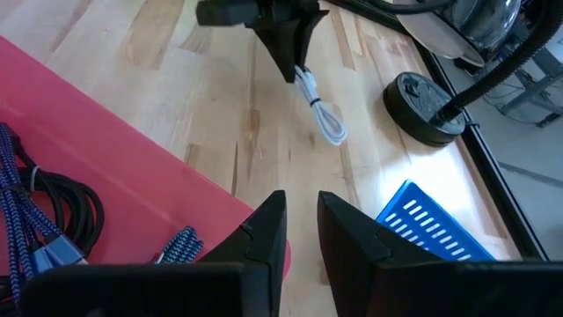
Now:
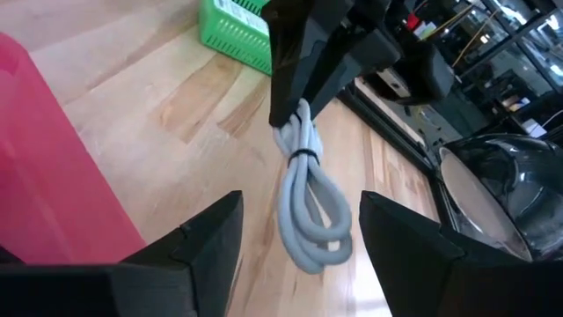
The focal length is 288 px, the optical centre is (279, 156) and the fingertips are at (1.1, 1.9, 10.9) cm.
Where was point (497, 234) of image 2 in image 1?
[456, 53]
